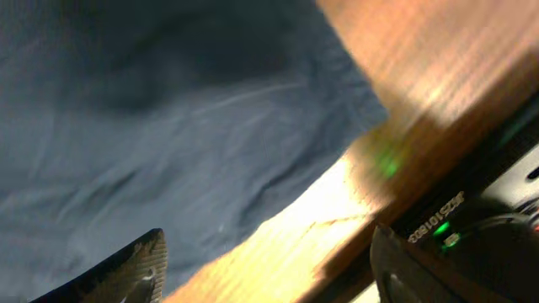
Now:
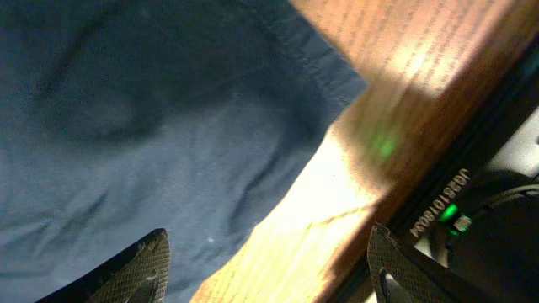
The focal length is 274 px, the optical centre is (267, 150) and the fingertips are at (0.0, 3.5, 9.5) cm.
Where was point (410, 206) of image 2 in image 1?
[407, 219]
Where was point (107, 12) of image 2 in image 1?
[182, 17]
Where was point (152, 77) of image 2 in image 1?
[205, 77]
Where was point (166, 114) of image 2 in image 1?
[208, 111]
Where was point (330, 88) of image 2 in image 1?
[357, 114]
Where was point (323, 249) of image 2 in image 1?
[321, 248]
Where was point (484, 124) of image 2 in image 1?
[485, 156]
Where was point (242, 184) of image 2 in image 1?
[260, 183]
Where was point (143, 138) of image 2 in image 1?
[182, 128]
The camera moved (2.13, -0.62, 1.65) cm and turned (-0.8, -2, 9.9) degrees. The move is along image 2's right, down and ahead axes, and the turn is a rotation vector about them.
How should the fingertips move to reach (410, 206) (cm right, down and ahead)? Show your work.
In image 1: (407, 219)
Lens distortion: small
Without the rotation = (407, 219) rotated by (0.8, 2, -9.9) degrees = (429, 190)
Shift in x = 429 - 410 = 19 px
Pixels from centre = 429 - 267 = 162 px
Depth = (focal length * move right - pixels from centre * move ahead) / shift = (274 * 2.13 - 162 * 1.65) / 19 = (583.62 - 267.3) / 19 = 316.32 / 19 = 16.6 cm
Right of the camera = (x - centre x) * depth / focal length = (410 - 267) * 16.6 / 274 = 8.7 cm
Down from the camera = (y - centre y) * depth / focal length = (206 - 150) * 16.6 / 274 = 3.4 cm
From the fingertips = (right, down, depth) - fingertips = (8.7, 3.4, 16.6) - (0.0, 3.5, 9.5) = (8.7, -0.1, 7.1) cm
Between the fingers? no
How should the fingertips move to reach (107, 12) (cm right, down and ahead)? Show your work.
In image 1: (182, 17)
Lens distortion: small
Without the rotation = (182, 17) rotated by (0.8, 2, -9.9) degrees = (170, 30)
Shift in x = 170 - 107 = 63 px
Pixels from centre = 170 - 267 = -97 px
Depth = (focal length * move right - pixels from centre * move ahead) / shift = (274 * 2.13 - (-97) * 1.65) / 63 = (583.62 - (-160.05)) / 63 = 743.67 / 63 = 11.8 cm
Right of the camera = (x - centre x) * depth / focal length = (107 - 267) * 11.8 / 274 = -6.9 cm
Down from the camera = (y - centre y) * depth / focal length = (12 - 150) * 11.8 / 274 = -5.9 cm
From the fingertips = (right, down, depth) - fingertips = (-6.9, -5.9, 11.8) - (0.0, 3.5, 9.5) = (-6.9, -9.4, 2.3) cm
Between the fingers? no
